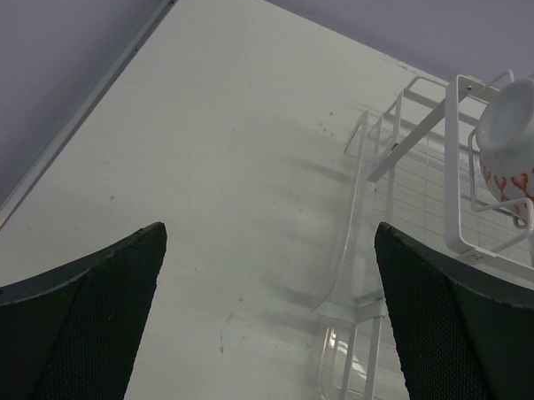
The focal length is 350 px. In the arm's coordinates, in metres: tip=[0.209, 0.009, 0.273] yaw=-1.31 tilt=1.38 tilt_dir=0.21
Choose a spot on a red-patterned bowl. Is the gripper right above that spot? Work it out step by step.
Red-patterned bowl: pixel (529, 152)
Going straight down, the gripper lands at: (213, 333)
Offset right in the picture: about 0.152 m
Offset up in the picture: about 0.067 m
Picture right, in the arm's axes = (cos(yaw), sin(yaw)) = (cos(-1.31), sin(-1.31)) = (0.258, -0.966)
Picture up, in the arm's axes = (-sin(yaw), cos(yaw)) = (0.966, 0.258)
Move = offset right * picture right + offset up * picture up = 0.152 * (0.258, -0.966) + 0.067 * (0.966, 0.258) = (0.104, -0.130) m
Goal = tip + move = (0.209, 0.009) + (0.104, -0.130) = (0.313, -0.121) m
Length of the move = sqrt(0.104^2 + (-0.130)^2) = 0.166 m
Lined up (within 0.02 m)? 0.166 >= 0.02, so no
